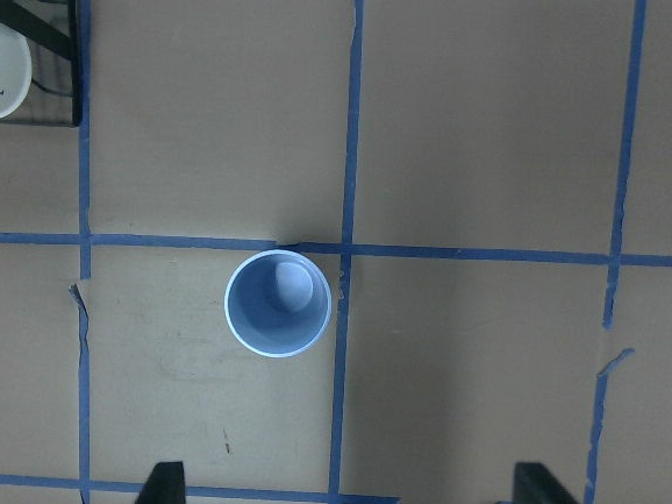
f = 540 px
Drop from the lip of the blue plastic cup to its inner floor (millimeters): 102
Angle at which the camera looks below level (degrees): 87
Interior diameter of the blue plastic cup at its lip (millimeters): 72
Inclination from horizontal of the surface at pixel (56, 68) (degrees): 5
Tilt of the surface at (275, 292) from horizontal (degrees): 2
